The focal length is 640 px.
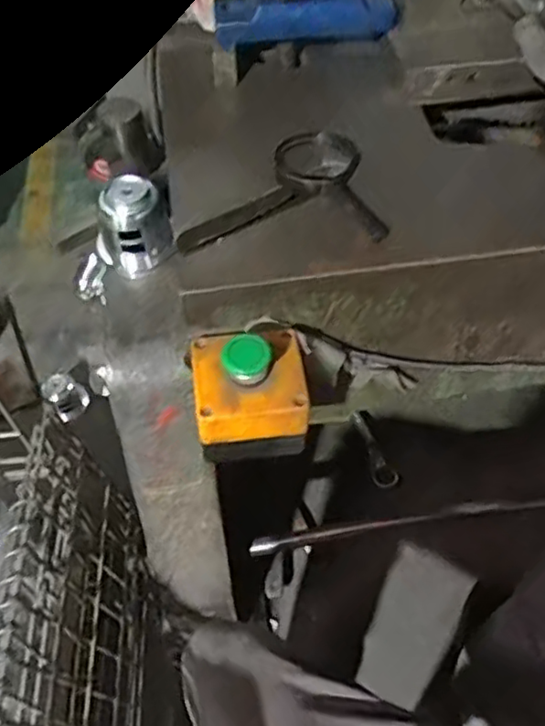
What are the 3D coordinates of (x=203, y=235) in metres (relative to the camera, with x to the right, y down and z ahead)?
(-0.054, -0.099, 0.496)

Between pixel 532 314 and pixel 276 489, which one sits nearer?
pixel 532 314

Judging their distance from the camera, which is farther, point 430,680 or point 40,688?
point 430,680

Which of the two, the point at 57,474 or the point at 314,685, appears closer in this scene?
the point at 314,685

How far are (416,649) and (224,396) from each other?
0.789 m

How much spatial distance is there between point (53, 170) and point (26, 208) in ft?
0.489

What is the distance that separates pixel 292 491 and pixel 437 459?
26.8 centimetres

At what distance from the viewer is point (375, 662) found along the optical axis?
1032 mm

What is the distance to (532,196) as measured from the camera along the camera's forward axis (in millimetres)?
496

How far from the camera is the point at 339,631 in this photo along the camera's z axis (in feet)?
3.437

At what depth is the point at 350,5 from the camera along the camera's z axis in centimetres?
55.2

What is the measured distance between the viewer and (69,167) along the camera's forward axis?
67.34 inches

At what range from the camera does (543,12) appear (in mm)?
462

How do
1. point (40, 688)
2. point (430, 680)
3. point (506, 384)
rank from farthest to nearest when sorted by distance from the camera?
1. point (430, 680)
2. point (40, 688)
3. point (506, 384)

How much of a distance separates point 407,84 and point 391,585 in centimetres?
81.8

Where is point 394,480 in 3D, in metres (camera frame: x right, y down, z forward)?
(0.223, 0.215, 1.164)

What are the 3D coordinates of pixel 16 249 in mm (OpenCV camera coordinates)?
(-622, -277, 1546)

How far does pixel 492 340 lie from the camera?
550 millimetres

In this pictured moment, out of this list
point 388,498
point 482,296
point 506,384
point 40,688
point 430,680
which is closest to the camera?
point 482,296

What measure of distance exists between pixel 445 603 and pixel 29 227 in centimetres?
127.0

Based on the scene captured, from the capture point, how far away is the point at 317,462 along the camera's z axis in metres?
1.227

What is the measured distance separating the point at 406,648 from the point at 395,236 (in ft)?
2.473

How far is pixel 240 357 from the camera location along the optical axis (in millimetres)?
431
